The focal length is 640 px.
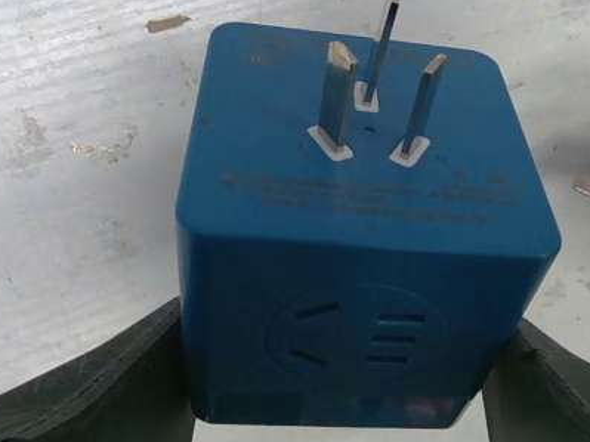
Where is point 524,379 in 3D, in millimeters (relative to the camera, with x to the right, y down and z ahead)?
(37, 26, 99)

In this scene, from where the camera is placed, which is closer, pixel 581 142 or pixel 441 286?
pixel 441 286

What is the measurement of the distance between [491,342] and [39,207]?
0.149 metres

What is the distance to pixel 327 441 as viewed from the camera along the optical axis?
23.8 centimetres

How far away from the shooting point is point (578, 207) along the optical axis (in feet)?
0.762

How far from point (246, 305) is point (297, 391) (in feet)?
0.087

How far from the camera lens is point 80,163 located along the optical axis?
0.665 feet

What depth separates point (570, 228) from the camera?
0.234m

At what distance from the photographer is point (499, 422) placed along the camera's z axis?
0.118 metres

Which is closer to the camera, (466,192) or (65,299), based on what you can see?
(466,192)

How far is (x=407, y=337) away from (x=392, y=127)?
0.118 ft

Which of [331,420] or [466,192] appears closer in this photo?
[466,192]

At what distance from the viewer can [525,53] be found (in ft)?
0.707

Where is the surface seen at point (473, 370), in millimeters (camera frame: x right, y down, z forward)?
(33, 28, 114)

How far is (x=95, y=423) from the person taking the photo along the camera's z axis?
9.1 centimetres

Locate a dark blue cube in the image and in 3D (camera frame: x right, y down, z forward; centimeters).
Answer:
[363, 231], at (1.0, 0.2, 9.4)

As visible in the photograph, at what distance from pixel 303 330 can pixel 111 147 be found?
0.394ft

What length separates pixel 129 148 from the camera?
0.204 metres
